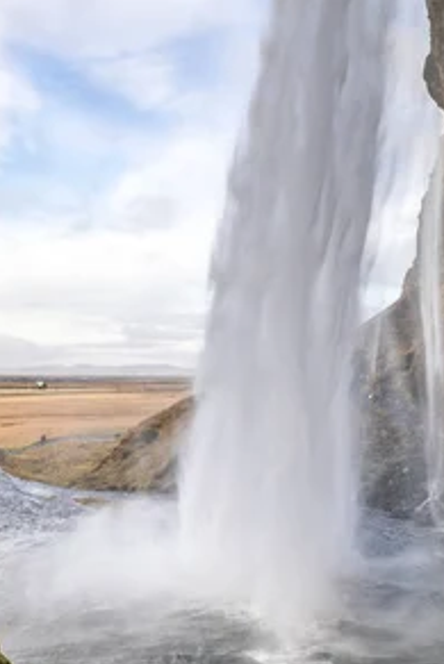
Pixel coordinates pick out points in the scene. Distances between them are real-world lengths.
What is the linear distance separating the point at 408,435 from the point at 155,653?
3044 cm

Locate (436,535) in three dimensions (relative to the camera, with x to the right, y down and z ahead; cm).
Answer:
(1030, 965, 3666)

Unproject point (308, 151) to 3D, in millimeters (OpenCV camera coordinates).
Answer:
(3881, -8180, 32225)

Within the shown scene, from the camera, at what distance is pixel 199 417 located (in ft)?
112

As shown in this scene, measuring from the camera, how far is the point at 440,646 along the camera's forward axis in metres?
20.1

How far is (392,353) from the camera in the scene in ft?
169

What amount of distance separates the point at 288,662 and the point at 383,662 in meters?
2.33

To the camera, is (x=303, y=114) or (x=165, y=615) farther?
(x=303, y=114)

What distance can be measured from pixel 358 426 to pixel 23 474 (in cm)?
2650

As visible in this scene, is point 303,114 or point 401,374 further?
point 401,374

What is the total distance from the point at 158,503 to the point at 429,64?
2833 centimetres

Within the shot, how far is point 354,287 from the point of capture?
31862 millimetres

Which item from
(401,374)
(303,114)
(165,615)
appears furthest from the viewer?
(401,374)

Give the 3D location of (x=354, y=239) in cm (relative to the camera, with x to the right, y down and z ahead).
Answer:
(587, -418, 3237)

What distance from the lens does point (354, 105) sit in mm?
32605

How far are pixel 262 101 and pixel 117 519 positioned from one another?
22.3 metres

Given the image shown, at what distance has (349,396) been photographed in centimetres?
3196

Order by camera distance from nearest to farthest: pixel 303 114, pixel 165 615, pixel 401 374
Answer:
pixel 165 615 → pixel 303 114 → pixel 401 374

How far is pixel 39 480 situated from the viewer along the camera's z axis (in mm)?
55280

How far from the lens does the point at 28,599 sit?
25.5 metres

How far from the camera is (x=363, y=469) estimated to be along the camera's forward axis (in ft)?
152

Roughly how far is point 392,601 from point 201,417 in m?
12.3

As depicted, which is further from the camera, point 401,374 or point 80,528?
point 401,374
